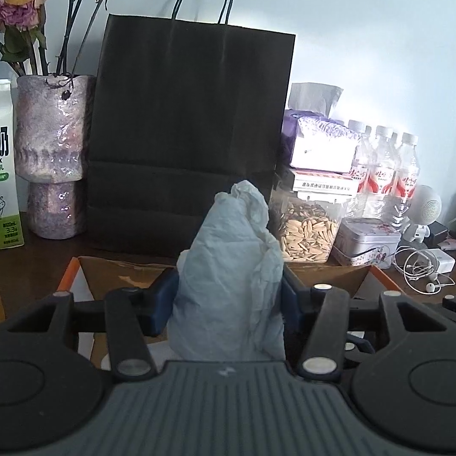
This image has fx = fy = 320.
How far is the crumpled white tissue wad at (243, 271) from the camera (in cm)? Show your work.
Physical size ≈ 4.3 cm
Edges: (177, 272), (282, 271)
Size in the image = √((282 − 177)² + (272 − 271)²) = 105 px
Distance from the camera = focal length × physical size / size in the image = 320 × 4.3 / 105 = 13.1 cm
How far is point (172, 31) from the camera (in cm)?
37.3
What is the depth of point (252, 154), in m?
0.419
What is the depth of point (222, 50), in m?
0.383
